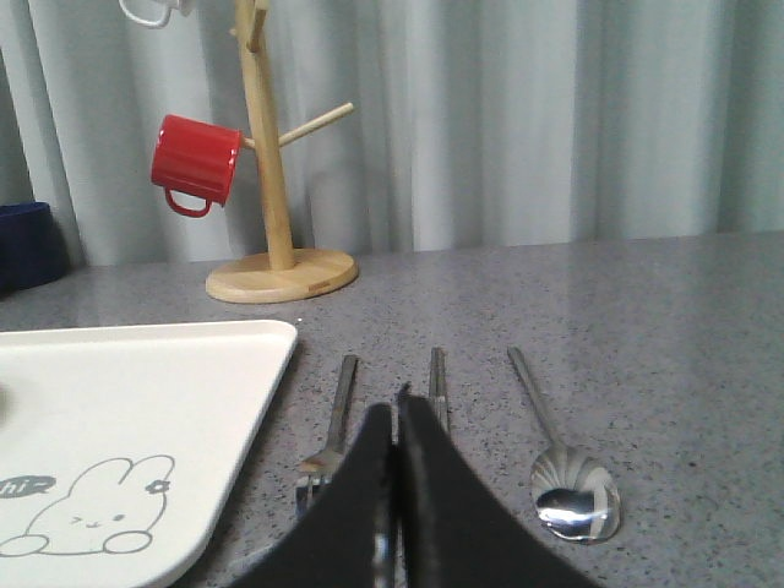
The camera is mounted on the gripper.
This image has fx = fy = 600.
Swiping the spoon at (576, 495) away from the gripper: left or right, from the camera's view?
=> Right.
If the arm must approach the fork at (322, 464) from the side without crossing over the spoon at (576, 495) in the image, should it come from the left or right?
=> Left.
